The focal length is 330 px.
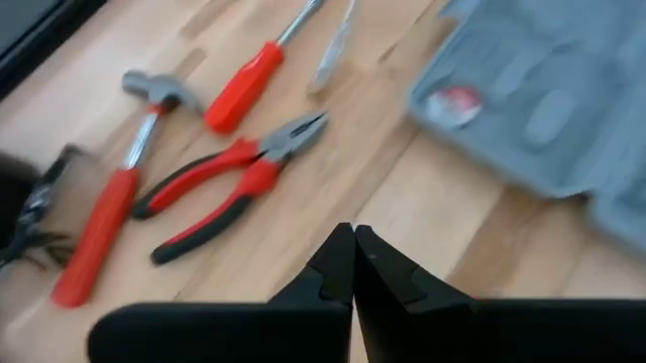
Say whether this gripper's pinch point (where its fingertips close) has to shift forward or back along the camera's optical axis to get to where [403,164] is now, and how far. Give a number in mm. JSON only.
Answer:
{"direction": "forward", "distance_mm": 128}

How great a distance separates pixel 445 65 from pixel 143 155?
0.242m

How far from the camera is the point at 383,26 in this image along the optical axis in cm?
27.8

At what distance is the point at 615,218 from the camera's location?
0.187 meters

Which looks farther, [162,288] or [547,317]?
[162,288]

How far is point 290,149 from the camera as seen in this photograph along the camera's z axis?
0.764 feet

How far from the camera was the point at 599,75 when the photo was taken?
0.760 ft

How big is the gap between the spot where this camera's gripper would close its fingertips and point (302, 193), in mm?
133

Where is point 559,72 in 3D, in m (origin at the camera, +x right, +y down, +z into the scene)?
(0.171, -0.082, 0.236)

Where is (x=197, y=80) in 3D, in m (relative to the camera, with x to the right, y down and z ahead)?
(-0.112, -0.091, 0.283)

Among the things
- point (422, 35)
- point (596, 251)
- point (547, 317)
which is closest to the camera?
point (547, 317)

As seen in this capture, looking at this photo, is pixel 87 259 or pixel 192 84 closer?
pixel 87 259

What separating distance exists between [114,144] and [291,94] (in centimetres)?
15.4

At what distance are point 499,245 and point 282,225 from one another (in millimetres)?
146

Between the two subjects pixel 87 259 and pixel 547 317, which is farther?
pixel 87 259

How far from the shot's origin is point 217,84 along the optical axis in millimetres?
279

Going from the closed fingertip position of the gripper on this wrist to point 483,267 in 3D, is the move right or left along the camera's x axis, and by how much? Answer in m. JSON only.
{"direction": "right", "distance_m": 0.092}

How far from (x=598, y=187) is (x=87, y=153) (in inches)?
14.66

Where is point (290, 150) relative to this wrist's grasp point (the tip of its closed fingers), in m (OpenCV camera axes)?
(-0.035, -0.043, 0.124)

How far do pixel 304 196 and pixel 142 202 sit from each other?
0.117 meters

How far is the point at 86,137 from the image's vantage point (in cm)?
27.8

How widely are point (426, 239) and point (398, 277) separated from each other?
0.528 ft

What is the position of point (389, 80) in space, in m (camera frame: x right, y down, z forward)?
(0.051, -0.084, 0.261)

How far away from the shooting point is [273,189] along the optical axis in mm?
243

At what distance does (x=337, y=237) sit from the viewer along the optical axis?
0.092 meters

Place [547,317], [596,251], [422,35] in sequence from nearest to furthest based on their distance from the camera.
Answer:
[547,317], [596,251], [422,35]

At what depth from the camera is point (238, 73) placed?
257mm
